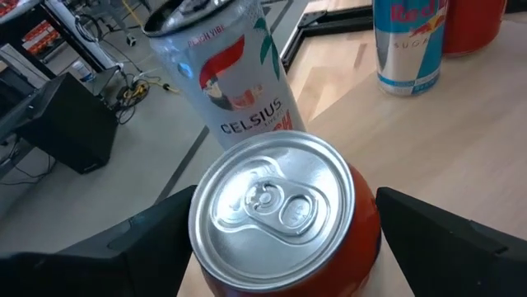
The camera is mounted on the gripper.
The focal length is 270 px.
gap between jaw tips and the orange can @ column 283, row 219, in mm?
Around 31 millimetres to the orange can @ column 283, row 219.

